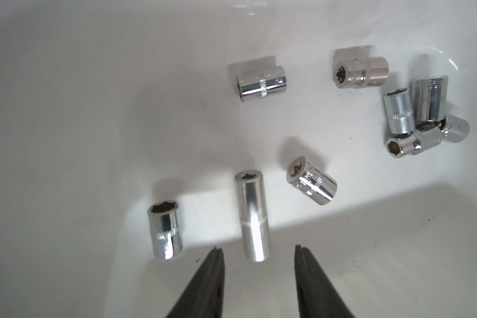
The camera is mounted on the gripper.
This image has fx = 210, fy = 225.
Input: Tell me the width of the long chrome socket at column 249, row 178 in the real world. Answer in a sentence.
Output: Width-wise, the long chrome socket at column 249, row 178 comes in at 16 millimeters.
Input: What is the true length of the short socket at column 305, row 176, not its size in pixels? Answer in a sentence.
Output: Tip to tip, the short socket at column 305, row 176 measures about 30 millimeters.
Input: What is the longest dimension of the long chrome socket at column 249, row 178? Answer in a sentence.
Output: The estimated length of the long chrome socket at column 249, row 178 is 54 millimeters.
